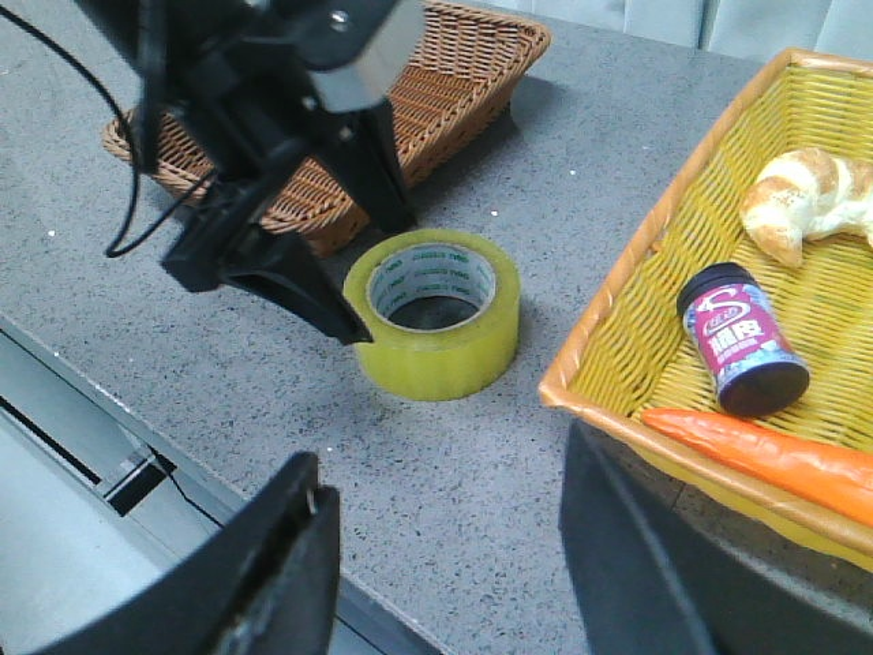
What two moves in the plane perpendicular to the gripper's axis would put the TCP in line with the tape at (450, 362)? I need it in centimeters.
The in-plane displacement from the gripper axis to the tape at (450, 362) amounts to 0.6 cm right and 9.3 cm down.
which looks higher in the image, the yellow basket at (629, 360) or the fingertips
In the image, the yellow basket at (629, 360) appears higher than the fingertips.
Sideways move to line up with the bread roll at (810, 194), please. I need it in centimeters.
Close to 24.1 cm right.
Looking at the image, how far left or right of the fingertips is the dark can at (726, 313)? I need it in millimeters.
That's 158 mm right.
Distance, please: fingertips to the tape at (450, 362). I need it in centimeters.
It measures 27.3 cm.
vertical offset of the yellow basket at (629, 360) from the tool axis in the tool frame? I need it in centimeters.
Move the gripper 8.9 cm down.
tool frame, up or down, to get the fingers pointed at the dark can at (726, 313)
The gripper should go down.
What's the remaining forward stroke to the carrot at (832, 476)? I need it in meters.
I'd say 0.171 m.
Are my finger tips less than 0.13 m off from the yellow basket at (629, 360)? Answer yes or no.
no
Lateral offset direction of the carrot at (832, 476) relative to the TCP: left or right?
Easy: right.
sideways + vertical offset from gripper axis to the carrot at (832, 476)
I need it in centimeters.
Move the gripper 18.1 cm right and 11.1 cm down.
